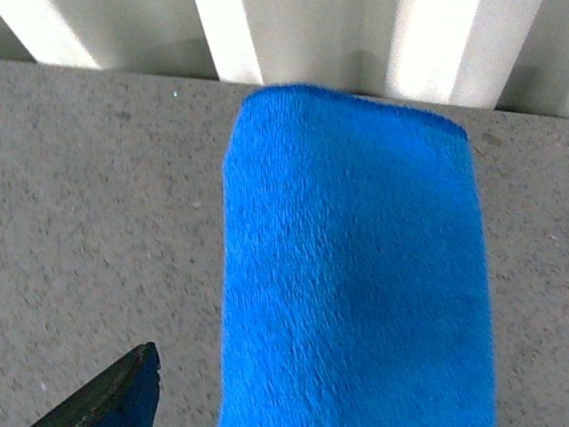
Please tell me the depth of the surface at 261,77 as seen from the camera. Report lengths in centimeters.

Somewhere near 41.4 cm.

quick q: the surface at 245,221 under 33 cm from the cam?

yes

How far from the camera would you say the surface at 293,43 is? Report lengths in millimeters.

The camera is 396 mm from the surface at 293,43.

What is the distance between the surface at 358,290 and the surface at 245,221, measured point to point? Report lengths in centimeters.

Roughly 5.3 cm.

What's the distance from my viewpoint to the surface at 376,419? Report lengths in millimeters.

The surface at 376,419 sits about 175 mm away.

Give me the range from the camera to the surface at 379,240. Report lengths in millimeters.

201 mm, roughly.

